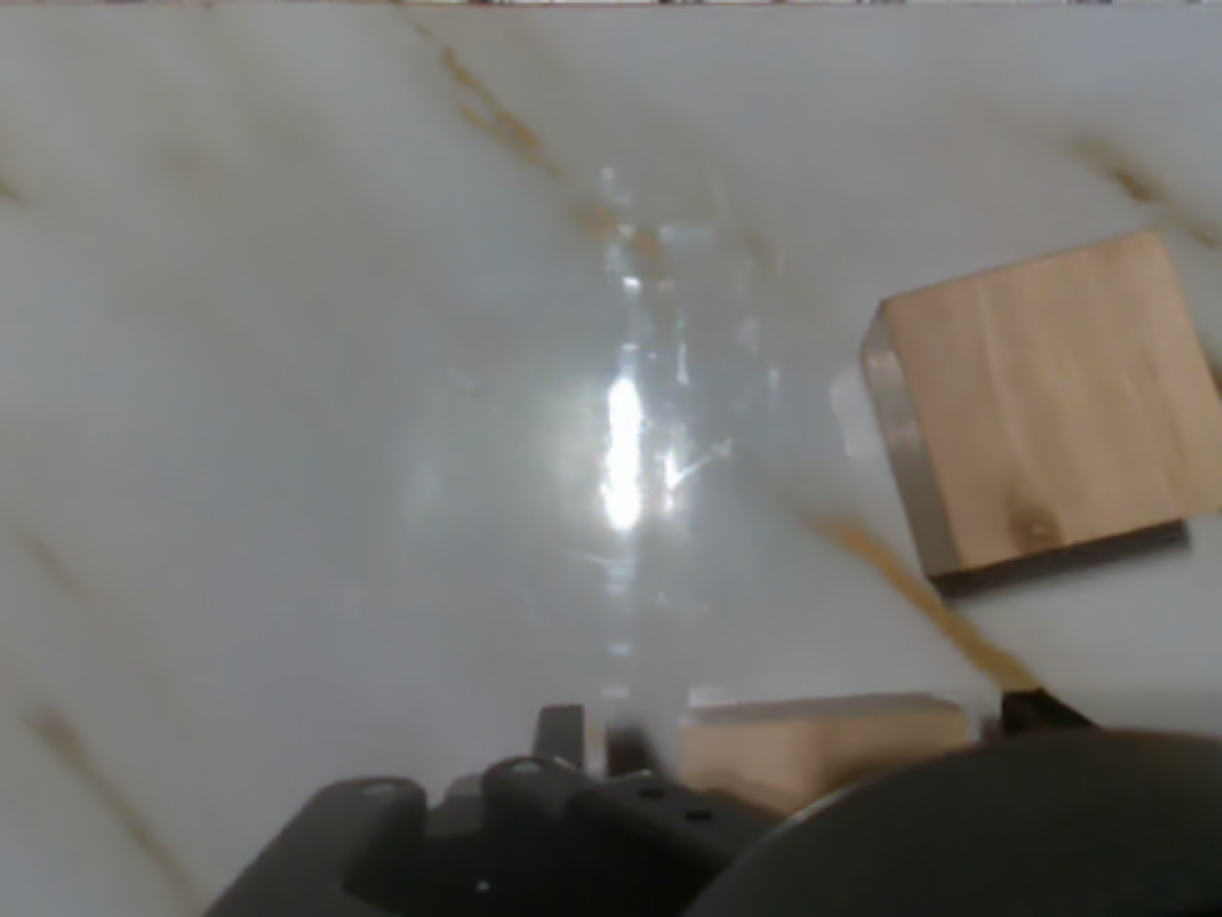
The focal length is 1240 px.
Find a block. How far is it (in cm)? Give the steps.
Position in the image: (1044, 396)
Edge pixels: (1012, 267), (1087, 542)
Span in pixels = sqrt((1087 - 1012)^2 + (542 - 267)^2) = 285 px
Actual span: about 4.9 cm
Depth = focal length * actual span / span in pixels = 1240 * 4.9 / 285 = 21.3 cm
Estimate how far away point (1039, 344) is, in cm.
21.6
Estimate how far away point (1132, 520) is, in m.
0.210
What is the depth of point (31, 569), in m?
0.280
